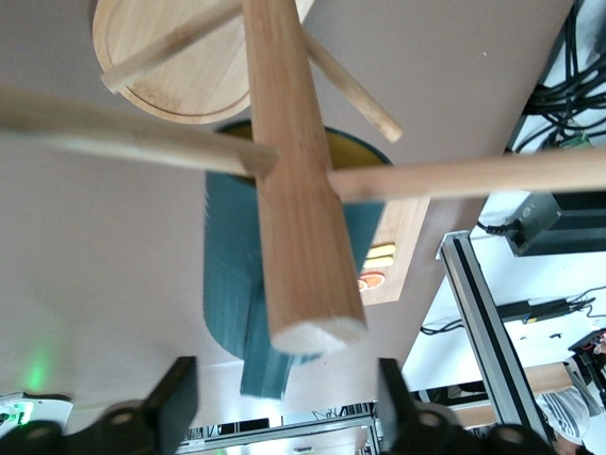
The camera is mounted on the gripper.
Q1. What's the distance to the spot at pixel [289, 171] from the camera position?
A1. It's about 116 mm away.

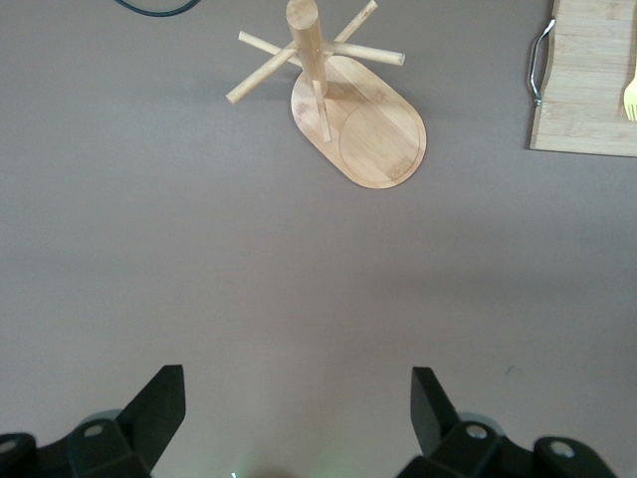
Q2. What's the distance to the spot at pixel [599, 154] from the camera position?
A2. It's about 566 mm away.

